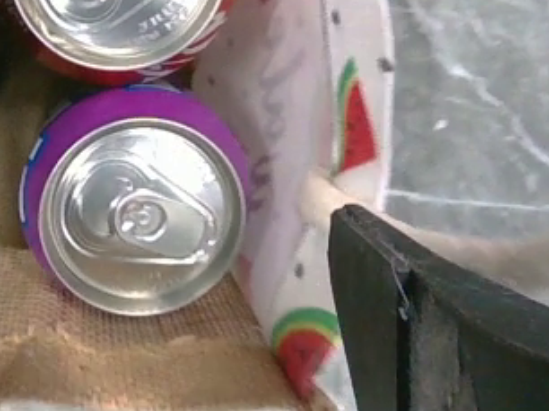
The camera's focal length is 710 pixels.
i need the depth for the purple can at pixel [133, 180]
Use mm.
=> The purple can at pixel [133, 180] sits about 180 mm away.
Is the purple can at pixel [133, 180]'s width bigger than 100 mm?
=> Nope.
